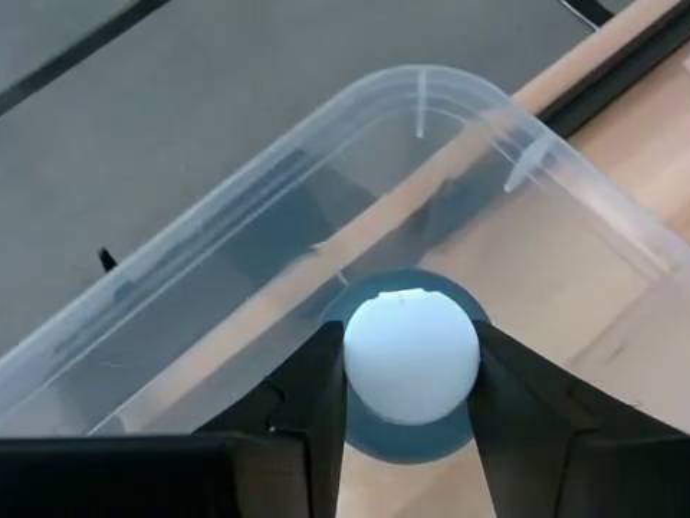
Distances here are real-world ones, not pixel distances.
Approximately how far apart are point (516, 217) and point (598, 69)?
0.351ft

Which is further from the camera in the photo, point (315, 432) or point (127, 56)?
point (127, 56)

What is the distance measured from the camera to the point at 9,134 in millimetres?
1493

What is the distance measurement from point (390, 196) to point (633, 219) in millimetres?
164

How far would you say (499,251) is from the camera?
26.8cm

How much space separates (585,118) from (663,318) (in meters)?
0.12

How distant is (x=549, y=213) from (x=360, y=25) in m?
1.37

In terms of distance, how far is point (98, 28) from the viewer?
1.59 meters

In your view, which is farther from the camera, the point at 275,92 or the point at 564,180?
the point at 275,92

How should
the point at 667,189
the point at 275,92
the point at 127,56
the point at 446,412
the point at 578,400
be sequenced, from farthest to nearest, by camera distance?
the point at 127,56
the point at 275,92
the point at 667,189
the point at 446,412
the point at 578,400

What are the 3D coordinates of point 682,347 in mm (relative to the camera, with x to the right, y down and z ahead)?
(181, 47, 238)

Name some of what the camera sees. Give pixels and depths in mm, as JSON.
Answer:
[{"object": "white cap", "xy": [410, 357], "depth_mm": 89}]

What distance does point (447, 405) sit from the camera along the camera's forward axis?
0.287 ft

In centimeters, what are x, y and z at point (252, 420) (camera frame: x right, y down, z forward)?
(-1.2, 2.1, 6.2)

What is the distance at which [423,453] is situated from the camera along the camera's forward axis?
0.355 ft

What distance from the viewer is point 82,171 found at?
4.614 feet

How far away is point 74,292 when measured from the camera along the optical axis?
1.27 metres

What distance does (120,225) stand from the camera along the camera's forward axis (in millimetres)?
1327
